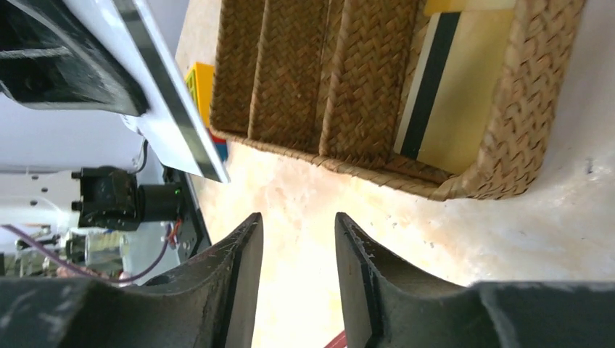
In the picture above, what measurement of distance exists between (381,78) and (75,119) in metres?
0.717

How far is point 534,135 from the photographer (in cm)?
12.6

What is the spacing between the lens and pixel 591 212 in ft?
0.434

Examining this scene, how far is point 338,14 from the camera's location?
9.74 inches

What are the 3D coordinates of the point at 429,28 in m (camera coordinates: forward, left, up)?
(0.186, -0.073, 0.088)

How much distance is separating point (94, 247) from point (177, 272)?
1.016 m

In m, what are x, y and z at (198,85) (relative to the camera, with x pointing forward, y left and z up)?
(0.411, 0.144, 0.120)

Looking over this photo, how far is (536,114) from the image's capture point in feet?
0.402

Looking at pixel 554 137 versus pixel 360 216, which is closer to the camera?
pixel 554 137

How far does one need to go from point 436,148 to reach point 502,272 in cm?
7.4

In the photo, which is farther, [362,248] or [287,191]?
[287,191]

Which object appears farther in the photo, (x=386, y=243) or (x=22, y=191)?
(x=22, y=191)

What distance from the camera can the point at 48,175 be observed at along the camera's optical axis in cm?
40.8

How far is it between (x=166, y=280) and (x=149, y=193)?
46.7 centimetres

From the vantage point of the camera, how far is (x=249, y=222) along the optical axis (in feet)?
0.416

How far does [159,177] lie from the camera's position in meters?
0.644

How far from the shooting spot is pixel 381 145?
201mm

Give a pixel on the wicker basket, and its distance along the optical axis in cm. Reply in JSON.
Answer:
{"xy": [362, 80], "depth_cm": 17.9}
